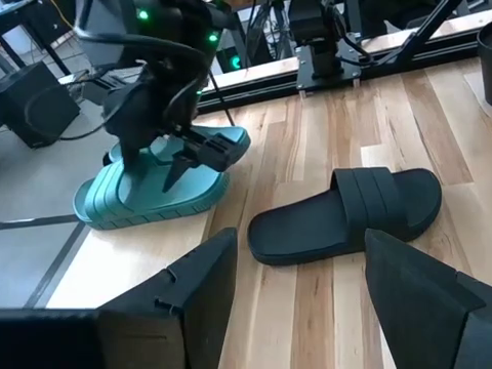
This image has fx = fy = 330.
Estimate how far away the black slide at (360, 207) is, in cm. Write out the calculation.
True size ≈ 23.8 cm
Opposite edges: (248, 231), (441, 191)
Size in the image = √((441 - 248)² + (231 - 191)²) = 197 px
Depth = focal length · true size / size in the image = 330 · 23.8 / 197 = 39.9 cm
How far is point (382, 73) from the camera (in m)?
0.645
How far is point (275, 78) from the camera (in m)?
0.732
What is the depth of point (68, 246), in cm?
204.3
